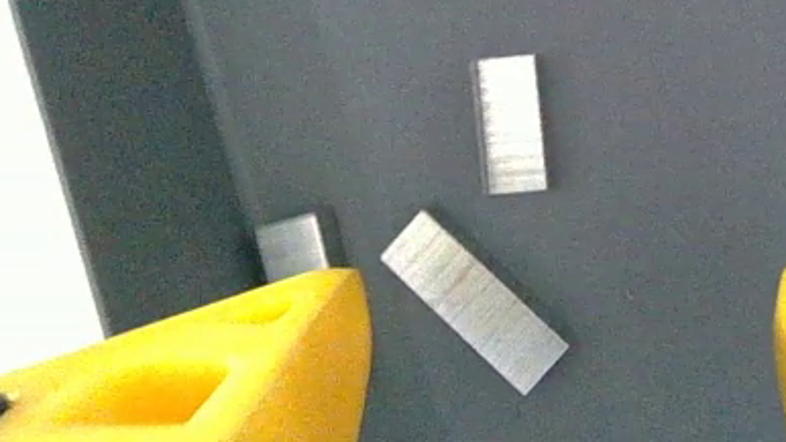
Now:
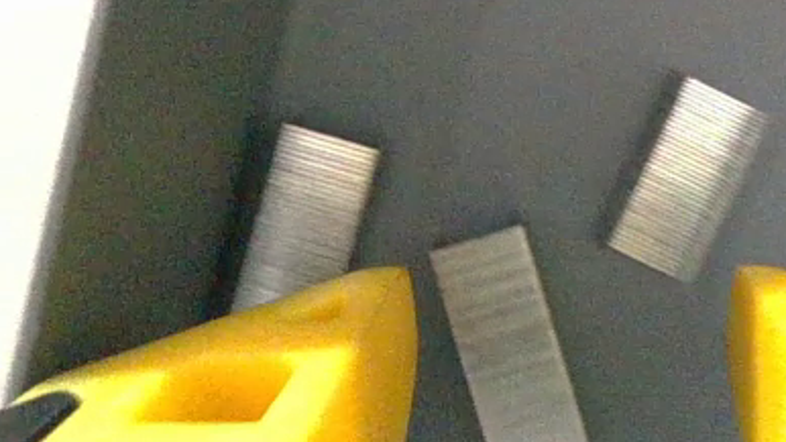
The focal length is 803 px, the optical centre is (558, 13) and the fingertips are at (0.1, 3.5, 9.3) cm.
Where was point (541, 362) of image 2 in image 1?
[486, 288]
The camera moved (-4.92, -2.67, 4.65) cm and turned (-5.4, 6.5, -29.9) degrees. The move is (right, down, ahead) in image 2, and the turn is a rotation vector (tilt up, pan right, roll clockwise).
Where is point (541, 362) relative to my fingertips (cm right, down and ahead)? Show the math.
Same point in image 1: (486, 288)
Lens distortion: small
Without the rotation = (486, 288) rotated by (5.4, -6.5, 29.9) degrees = (290, 120)
Shift in x = 290 - 541 = -251 px
Pixels from centre = 290 - 558 = -268 px
Depth = (focal length * move right - pixels from centre * move ahead) / shift = (803 * (-4.92) - (-268) * 4.65) / (-251) = (-3950.76 - (-1246.2)) / (-251) = -2704.56 / (-251) = 10.8 cm
Right of the camera = (x - centre x) * depth / focal length = (541 - 558) * 10.8 / 803 = -0.2 cm
Down from the camera = (y - centre y) * depth / focal length = (362 - 13) * 10.8 / 803 = 4.7 cm
From the fingertips = (right, down, depth) - fingertips = (-0.2, 4.7, 10.8) - (0.1, 3.5, 9.3) = (-0.3, 1.2, 1.5) cm
Is that point where the fingertips would close? maybe
